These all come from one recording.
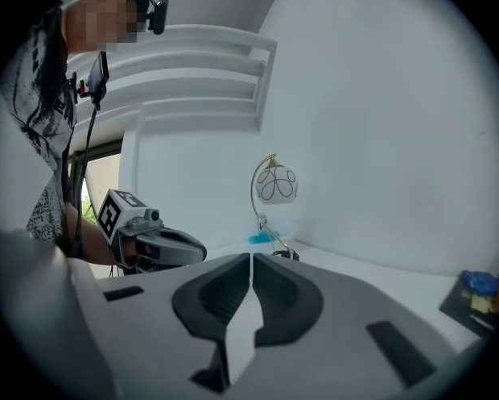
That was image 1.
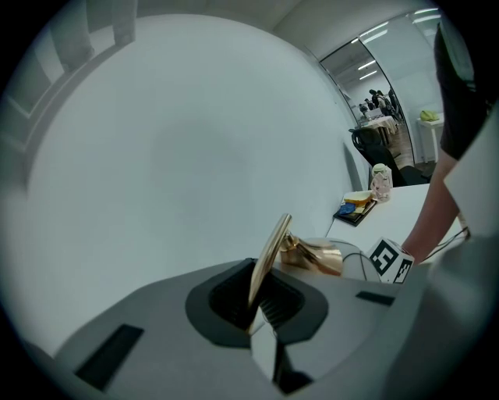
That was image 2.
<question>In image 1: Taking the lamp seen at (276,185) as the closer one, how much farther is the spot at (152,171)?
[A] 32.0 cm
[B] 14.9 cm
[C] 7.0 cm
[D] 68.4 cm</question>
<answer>A</answer>
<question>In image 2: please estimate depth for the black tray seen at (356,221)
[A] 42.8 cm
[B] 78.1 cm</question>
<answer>A</answer>
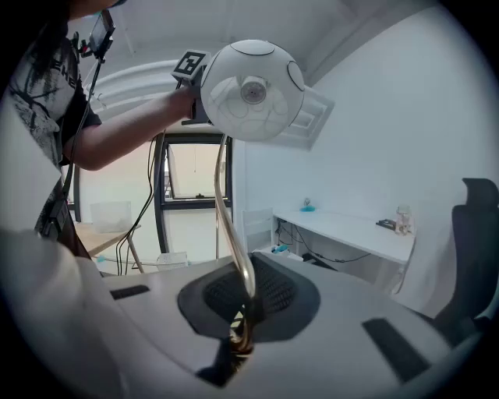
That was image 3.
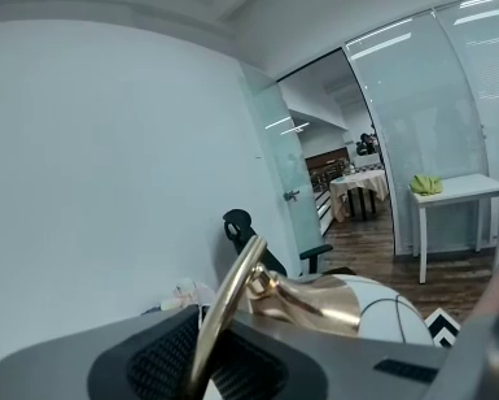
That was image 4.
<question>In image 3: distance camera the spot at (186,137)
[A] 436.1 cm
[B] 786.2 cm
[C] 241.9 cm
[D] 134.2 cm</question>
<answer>D</answer>
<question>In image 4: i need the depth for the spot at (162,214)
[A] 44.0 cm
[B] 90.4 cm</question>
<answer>B</answer>
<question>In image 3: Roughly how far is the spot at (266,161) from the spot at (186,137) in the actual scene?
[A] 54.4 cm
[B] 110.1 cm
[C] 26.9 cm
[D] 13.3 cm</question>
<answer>B</answer>
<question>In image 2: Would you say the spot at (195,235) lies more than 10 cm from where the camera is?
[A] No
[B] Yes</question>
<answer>B</answer>
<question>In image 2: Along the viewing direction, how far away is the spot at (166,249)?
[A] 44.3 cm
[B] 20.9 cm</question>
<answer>B</answer>
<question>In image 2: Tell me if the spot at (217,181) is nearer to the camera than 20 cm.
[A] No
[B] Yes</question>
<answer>A</answer>
